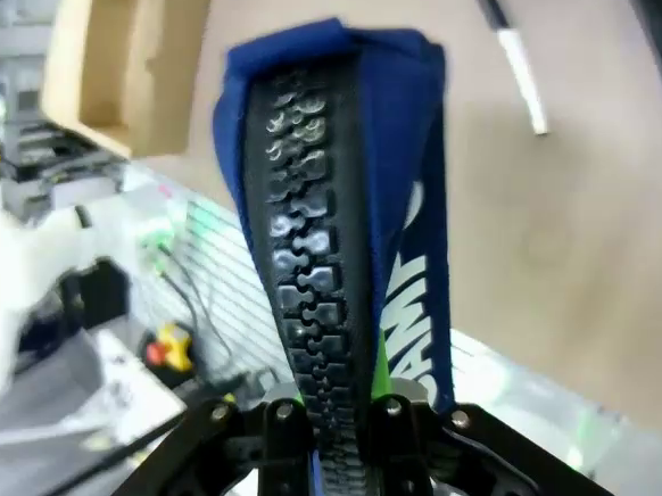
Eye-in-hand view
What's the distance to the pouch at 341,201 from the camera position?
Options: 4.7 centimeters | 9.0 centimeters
9.0 centimeters
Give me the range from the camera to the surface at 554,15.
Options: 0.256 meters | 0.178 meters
0.256 meters
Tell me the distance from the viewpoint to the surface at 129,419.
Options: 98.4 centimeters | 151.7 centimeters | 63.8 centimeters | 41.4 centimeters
98.4 centimeters
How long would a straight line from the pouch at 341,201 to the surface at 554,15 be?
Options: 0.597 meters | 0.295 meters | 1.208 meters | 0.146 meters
0.295 meters
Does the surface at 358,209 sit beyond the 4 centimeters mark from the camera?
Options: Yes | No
Yes
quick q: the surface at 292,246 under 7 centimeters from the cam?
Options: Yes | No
No
